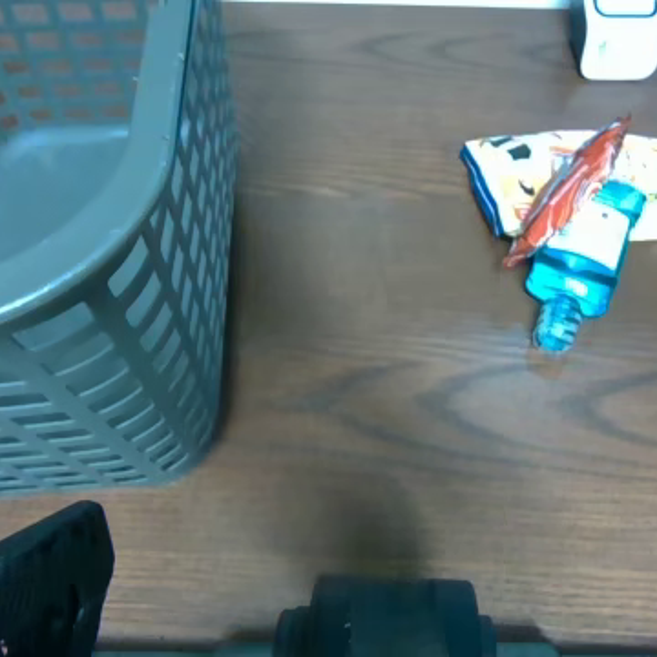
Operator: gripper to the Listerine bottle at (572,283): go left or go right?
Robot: With the gripper as reference, the Listerine bottle at (572,283) sits to the right.
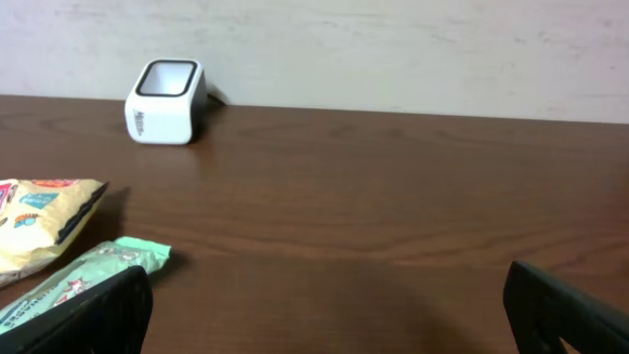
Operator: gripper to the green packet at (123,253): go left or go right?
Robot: With the gripper as reference, the green packet at (123,253) sits to the left.
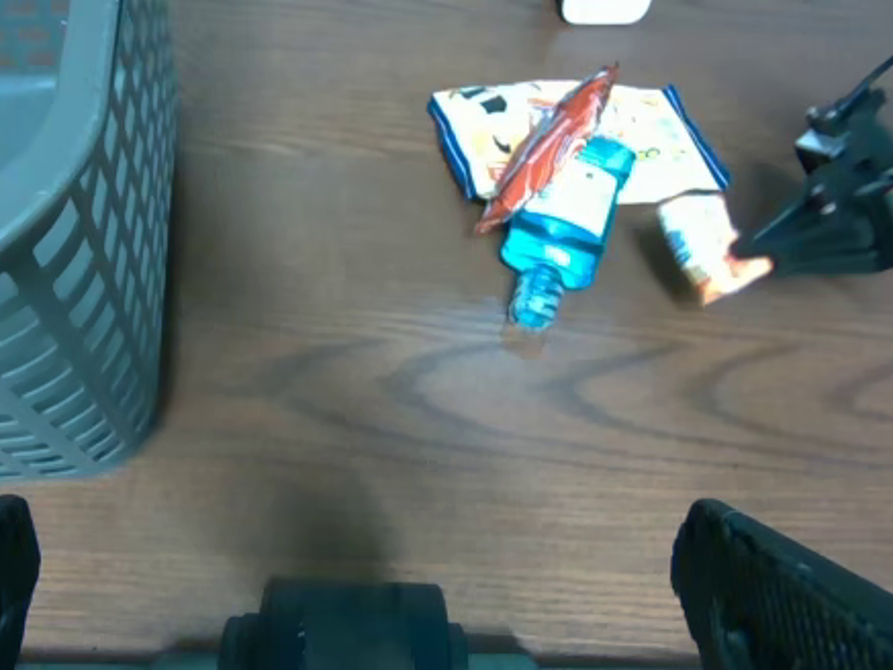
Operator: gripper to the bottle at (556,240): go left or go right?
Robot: With the gripper as reference, the bottle at (556,240) sits to the right.
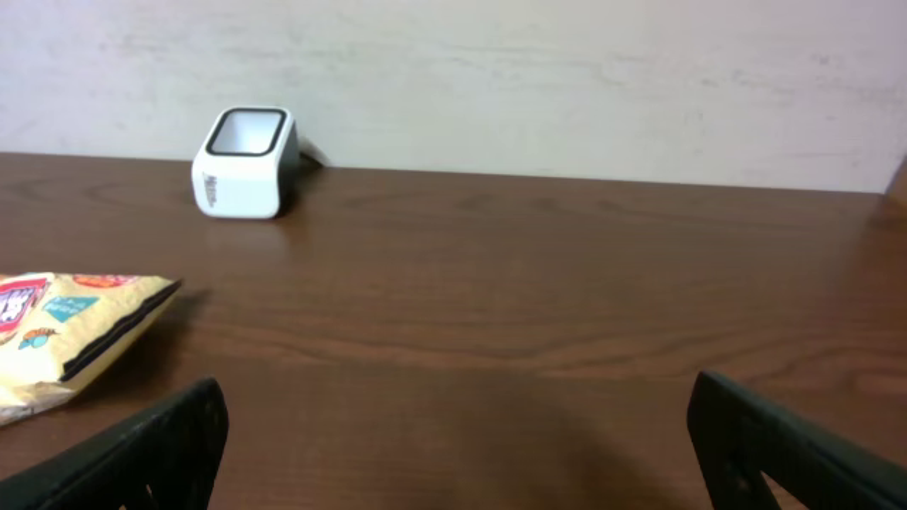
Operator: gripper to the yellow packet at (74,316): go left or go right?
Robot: With the gripper as reference, the yellow packet at (74,316) sits to the left.
